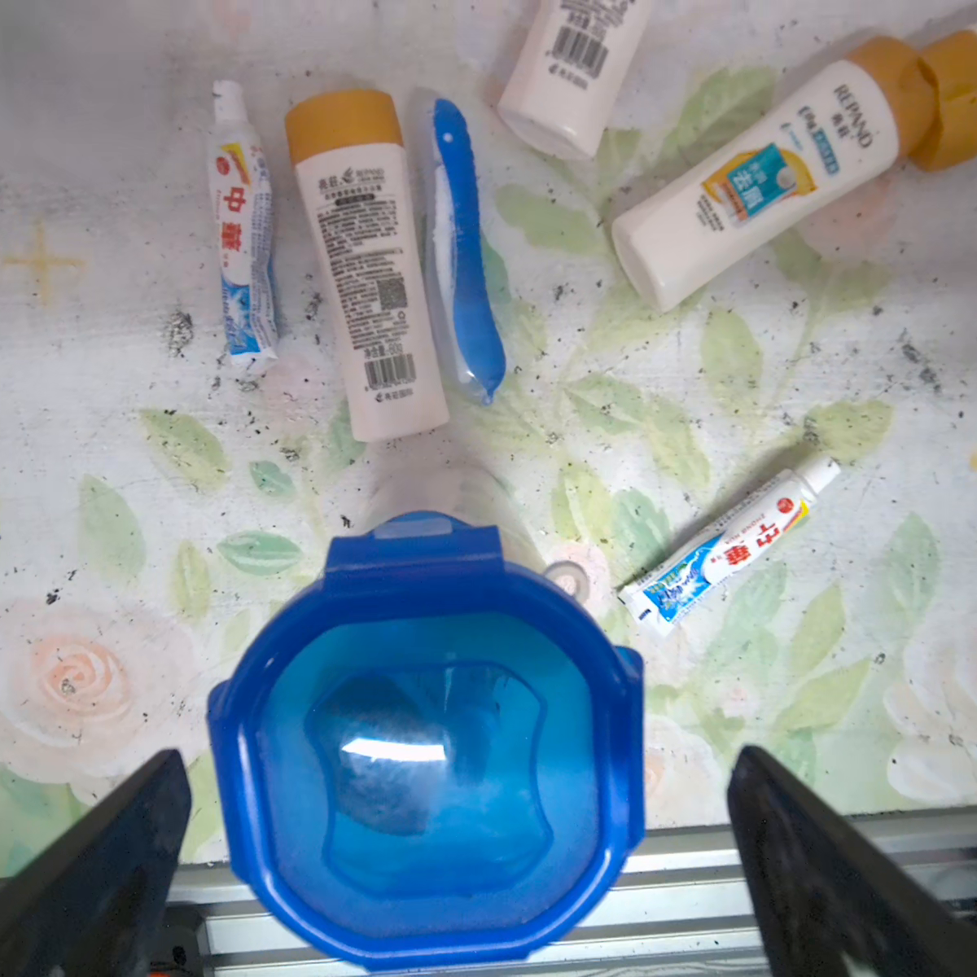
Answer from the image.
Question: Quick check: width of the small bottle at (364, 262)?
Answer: 3.7 cm

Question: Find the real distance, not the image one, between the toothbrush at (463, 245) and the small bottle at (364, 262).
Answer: 4.0 cm

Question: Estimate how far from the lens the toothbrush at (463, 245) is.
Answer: 21.3 cm

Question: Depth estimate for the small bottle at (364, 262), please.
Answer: 20.2 cm

